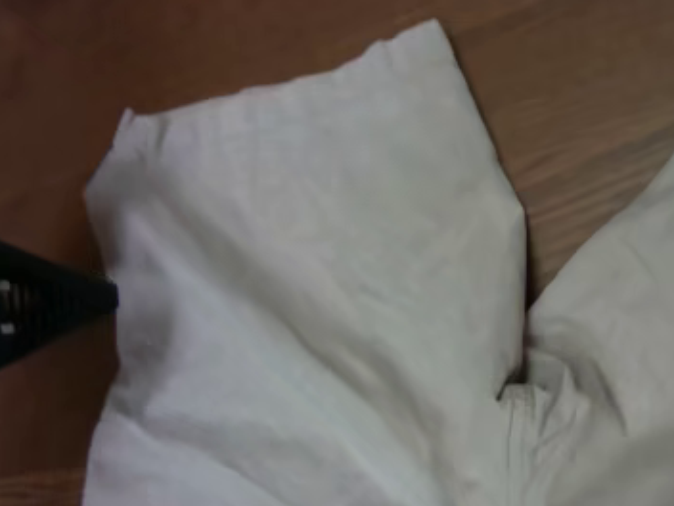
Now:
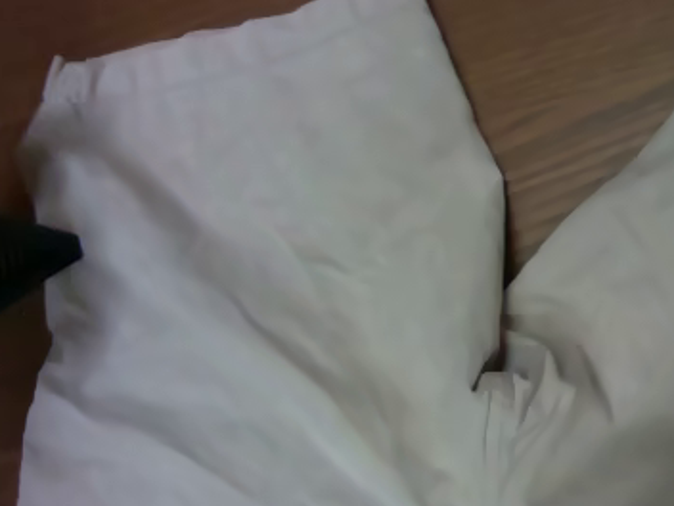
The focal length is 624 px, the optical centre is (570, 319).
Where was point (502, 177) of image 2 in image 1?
[524, 211]
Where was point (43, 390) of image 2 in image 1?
[109, 410]
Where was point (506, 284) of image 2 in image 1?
[527, 307]
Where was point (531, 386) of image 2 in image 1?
[550, 397]
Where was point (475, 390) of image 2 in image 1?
[500, 399]
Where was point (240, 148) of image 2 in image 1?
[288, 190]
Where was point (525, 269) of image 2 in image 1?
[544, 293]
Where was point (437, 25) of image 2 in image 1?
[464, 78]
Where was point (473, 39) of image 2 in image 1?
[497, 89]
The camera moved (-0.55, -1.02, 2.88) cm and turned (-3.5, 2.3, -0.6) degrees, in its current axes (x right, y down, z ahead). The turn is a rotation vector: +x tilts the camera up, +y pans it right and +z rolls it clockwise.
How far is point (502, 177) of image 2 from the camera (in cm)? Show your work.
In image 1: (524, 211)
Lens distortion: small
Corrected for the turn = (524, 211) rotated by (3.5, -2.3, 0.6) degrees = (499, 170)
Parallax in y = 170 - 177 = -7 px, too small to triangulate
Estimated depth ≈ 33.3 cm
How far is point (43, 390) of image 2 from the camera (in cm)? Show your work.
In image 1: (109, 410)
Lens distortion: too large to triangulate
Estimated depth ≈ 39.3 cm
